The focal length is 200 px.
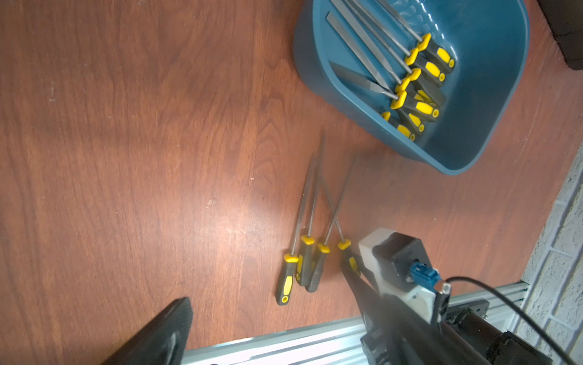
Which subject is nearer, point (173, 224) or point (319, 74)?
point (319, 74)

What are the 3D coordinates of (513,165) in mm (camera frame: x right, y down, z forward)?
(442, -38, 398)

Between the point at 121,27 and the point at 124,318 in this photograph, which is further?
the point at 124,318

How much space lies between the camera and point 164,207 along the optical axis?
0.191 metres

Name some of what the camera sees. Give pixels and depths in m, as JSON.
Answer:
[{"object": "box", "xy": [457, 165], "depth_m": 0.236}, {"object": "outermost file", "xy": [343, 245], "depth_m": 0.276}]

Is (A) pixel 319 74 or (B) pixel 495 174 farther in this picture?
(B) pixel 495 174

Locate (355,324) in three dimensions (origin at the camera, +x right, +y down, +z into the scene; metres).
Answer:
(0.112, 0.212, 0.334)

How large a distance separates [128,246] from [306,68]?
0.718ft

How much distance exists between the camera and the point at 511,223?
45.4cm

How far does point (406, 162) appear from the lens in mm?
291

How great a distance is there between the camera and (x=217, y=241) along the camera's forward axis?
217 mm

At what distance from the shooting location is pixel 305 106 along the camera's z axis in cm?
21.6

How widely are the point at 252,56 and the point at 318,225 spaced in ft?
0.617

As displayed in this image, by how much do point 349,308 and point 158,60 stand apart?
1.237ft

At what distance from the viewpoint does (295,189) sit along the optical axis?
0.772ft

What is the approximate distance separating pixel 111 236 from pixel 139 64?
0.456 ft

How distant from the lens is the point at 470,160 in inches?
9.21

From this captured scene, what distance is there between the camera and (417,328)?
0.070 m
